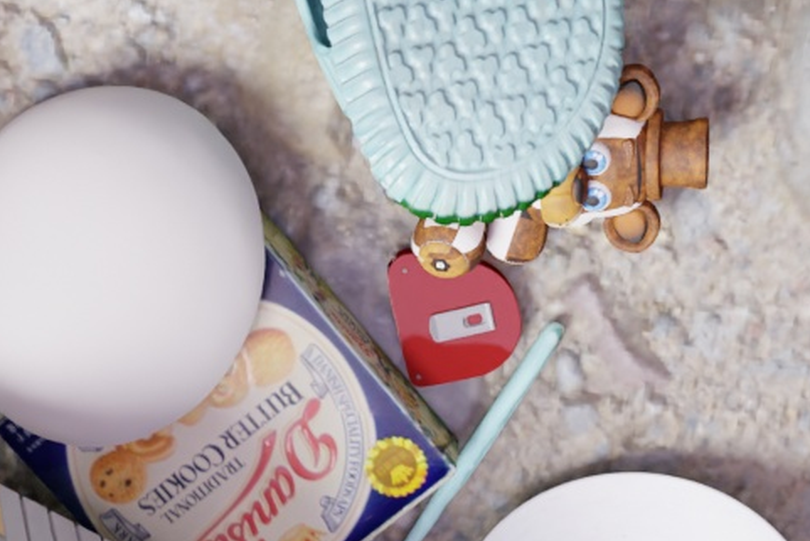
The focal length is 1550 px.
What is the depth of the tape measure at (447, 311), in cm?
65.1
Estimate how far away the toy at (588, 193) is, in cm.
60.8
